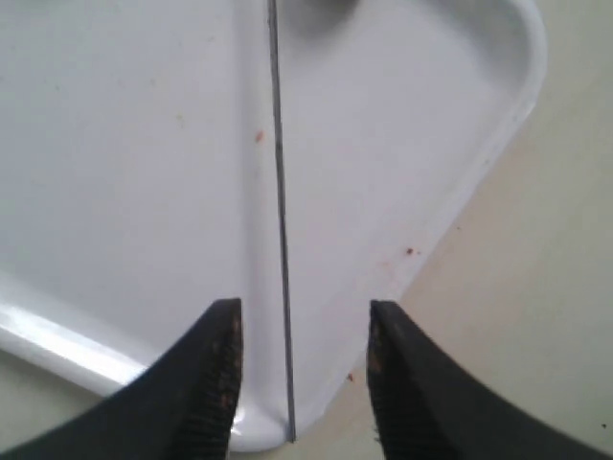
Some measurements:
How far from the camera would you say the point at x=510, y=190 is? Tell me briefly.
182 millimetres, roughly.

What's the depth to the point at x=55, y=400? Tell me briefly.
Looks like 170 millimetres.

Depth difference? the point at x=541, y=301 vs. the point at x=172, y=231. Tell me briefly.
Around 30 millimetres deeper.

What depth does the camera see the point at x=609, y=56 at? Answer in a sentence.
Its depth is about 178 millimetres.

